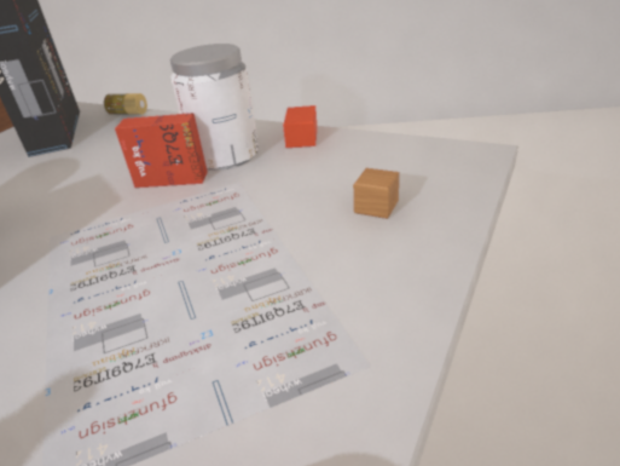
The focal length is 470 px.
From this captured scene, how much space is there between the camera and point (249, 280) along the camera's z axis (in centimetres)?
39.4

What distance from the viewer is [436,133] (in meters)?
2.846

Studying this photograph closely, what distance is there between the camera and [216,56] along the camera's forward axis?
1.668ft

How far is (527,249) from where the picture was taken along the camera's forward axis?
1.894 metres

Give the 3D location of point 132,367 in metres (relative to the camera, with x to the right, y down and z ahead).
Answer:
(-0.127, 0.096, 0.324)

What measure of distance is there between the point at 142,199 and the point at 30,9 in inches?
14.07

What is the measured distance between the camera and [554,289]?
170.1 cm

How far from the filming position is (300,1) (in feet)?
8.707

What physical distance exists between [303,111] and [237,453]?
0.449 m

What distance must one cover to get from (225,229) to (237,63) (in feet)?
0.633

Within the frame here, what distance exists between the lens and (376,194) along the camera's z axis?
442 millimetres

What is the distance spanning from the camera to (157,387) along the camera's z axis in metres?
0.308

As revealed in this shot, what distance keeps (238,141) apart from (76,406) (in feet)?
1.128

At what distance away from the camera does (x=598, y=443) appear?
123.1 centimetres

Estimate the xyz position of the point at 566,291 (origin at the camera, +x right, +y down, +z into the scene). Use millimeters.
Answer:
(893, 204, 1692)

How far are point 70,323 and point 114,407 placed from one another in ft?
0.337

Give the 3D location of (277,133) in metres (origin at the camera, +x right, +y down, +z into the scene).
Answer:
(-0.046, -0.136, 0.646)
